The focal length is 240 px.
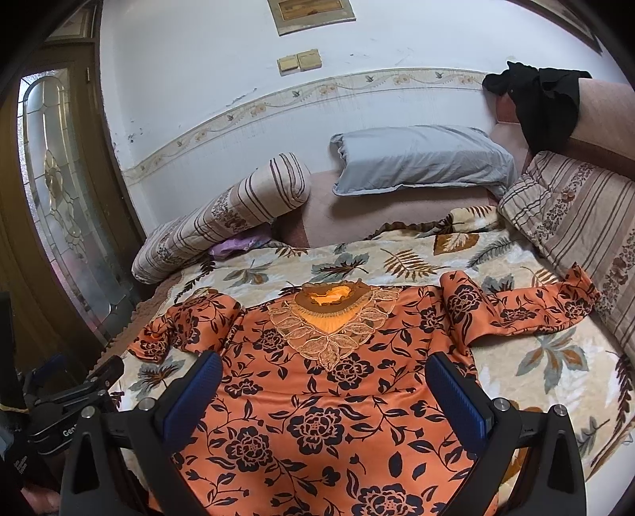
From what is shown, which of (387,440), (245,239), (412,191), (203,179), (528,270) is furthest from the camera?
(203,179)

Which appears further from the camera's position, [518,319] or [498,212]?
[498,212]

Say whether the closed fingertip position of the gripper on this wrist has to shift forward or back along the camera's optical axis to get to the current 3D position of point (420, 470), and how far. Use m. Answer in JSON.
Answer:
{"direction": "forward", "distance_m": 0.073}

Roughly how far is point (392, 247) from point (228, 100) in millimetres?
925

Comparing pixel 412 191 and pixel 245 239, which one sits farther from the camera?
pixel 245 239

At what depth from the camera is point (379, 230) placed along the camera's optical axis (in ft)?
2.372

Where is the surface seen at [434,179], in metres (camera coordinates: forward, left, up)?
(0.612, -0.326, 0.291)

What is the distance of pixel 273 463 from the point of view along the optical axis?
0.247 m

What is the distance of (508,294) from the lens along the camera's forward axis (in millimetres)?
389

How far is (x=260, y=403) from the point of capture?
328mm

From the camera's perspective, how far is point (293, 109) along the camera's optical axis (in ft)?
2.672

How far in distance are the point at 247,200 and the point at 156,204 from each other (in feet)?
2.880

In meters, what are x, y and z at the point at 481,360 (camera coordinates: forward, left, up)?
(0.315, -0.254, -0.130)

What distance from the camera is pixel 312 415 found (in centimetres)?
29.8

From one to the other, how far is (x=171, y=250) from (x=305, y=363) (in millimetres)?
616

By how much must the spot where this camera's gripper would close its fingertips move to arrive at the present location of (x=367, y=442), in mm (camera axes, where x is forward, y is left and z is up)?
(121, -55, -165)

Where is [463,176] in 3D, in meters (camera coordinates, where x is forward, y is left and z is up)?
(0.594, -0.424, 0.308)

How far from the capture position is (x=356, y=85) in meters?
0.737

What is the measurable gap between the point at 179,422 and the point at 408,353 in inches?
14.31

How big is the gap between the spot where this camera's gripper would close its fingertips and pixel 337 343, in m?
0.309

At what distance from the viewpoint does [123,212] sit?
93.7 centimetres

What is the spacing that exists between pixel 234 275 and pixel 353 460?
2.052ft

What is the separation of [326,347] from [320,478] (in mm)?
234

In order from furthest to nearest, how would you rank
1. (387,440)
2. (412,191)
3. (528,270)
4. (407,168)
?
(412,191), (407,168), (528,270), (387,440)

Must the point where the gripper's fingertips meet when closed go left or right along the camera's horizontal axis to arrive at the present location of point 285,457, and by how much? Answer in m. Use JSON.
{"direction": "left", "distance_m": 0.049}

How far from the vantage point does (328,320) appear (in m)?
0.478
